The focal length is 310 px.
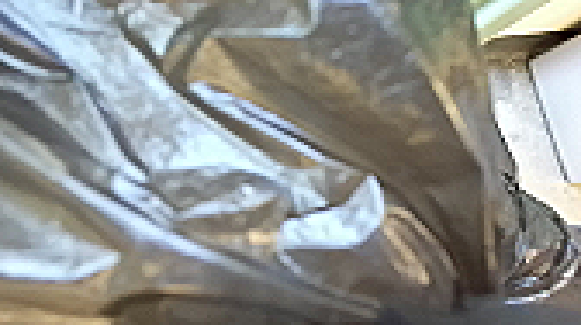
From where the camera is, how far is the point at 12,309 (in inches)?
4.23

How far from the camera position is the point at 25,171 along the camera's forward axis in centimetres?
9.9

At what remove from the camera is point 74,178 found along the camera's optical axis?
0.337 feet

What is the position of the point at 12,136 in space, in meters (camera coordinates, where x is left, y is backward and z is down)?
(0.094, -0.106, -0.009)

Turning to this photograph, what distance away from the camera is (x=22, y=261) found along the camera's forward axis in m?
0.097

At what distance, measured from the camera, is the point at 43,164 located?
102mm

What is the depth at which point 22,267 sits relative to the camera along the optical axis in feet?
0.324

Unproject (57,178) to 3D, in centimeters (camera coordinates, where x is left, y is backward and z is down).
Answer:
(7.5, -10.1, 0.5)

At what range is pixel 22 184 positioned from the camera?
0.099 m

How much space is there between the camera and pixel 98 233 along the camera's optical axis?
100 mm

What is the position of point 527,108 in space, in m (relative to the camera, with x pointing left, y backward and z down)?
(-0.685, -0.908, -0.155)

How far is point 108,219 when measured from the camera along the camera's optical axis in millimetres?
102
